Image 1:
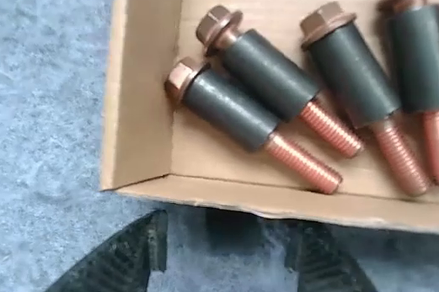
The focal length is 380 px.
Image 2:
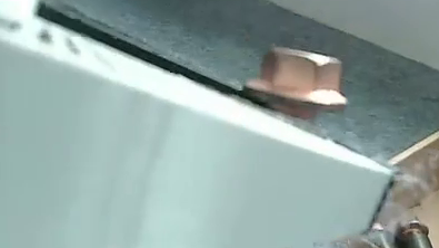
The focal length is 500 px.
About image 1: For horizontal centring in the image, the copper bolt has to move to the left.
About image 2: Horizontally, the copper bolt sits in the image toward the right.
